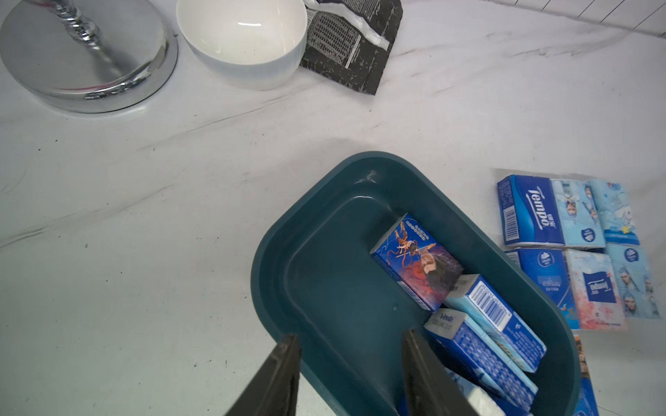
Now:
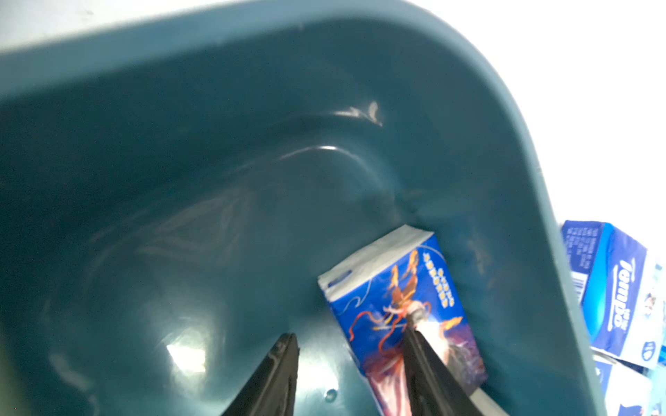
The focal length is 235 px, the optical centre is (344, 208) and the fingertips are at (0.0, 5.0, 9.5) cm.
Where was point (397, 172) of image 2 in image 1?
[388, 196]
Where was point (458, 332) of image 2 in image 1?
[436, 249]
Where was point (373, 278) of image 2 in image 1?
[390, 237]
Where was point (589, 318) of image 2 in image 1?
[524, 226]
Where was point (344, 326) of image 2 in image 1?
[383, 259]
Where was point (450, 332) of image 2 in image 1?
[431, 250]
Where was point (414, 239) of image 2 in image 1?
[403, 218]
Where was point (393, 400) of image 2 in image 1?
[418, 288]
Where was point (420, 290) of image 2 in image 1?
[409, 236]
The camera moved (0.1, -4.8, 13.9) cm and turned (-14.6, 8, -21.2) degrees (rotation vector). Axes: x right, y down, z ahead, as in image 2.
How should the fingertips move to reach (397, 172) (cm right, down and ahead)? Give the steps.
In image 1: (388, 196)
Lens distortion: small
Corrected for the turn = (388, 196) rotated by (14.6, -8, 21.2) degrees = (369, 147)
Shift in x = 369 - 397 = -28 px
Pixels from centre = 369 - 344 = 25 px
Depth = (focal length * move right - pixels from centre * move ahead) / shift = (235 * 0.1 - 25 * 13.9) / (-28) = (23.5 - 347.5) / (-28) = -324 / (-28) = 11.6 cm
Right of the camera = (x - centre x) * depth / focal length = (397 - 344) * 11.6 / 235 = 2.6 cm
Down from the camera = (y - centre y) * depth / focal length = (172 - 208) * 11.6 / 235 = -1.8 cm
Offset = (right, down, depth) - fingertips = (2.6, -1.8, 11.6) - (0.0, 5.0, 9.5) = (2.6, -6.8, 2.1) cm
Between the fingers? no
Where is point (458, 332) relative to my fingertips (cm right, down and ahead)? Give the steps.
In image 1: (436, 249)
Lens distortion: small
Corrected for the turn = (436, 249) rotated by (14.6, -8, 21.2) degrees = (390, 212)
Shift in y = 212 - 332 = -120 px
Pixels from centre = 212 - 208 = 4 px
Depth = (focal length * move down - pixels from centre * move ahead) / shift = (235 * (-4.8) - 4 * 13.9) / (-120) = (-1128 - 55.6) / (-120) = -1183.6 / (-120) = 9.9 cm
Right of the camera: about 4.8 cm
Down from the camera: about 4.9 cm
Offset = (right, down, depth) - fingertips = (4.8, 4.9, 9.9) - (0.0, 5.0, 9.5) = (4.8, -0.1, 0.4) cm
Between the fingers? maybe
